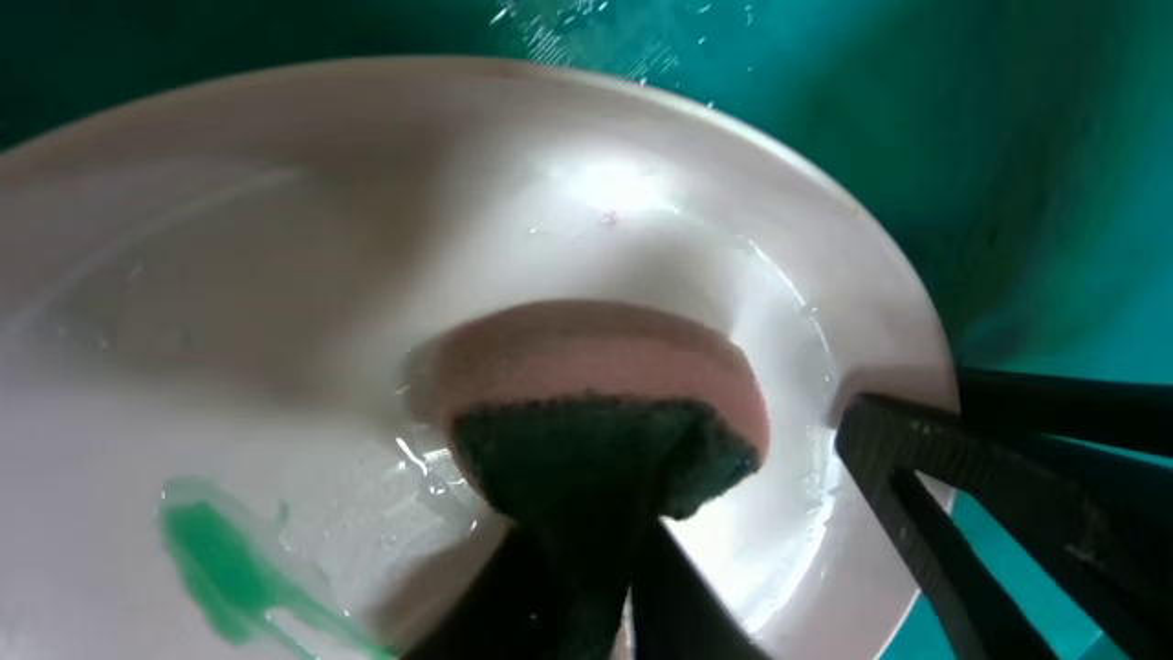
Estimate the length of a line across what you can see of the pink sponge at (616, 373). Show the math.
Physical span ≈ 6.2 cm
Edge pixels: (419, 360), (757, 384)
Span in pixels = √((757 − 419)² + (384 − 360)²) = 339 px
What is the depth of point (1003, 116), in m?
0.108
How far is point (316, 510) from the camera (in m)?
0.107
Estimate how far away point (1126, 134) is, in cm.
11.7
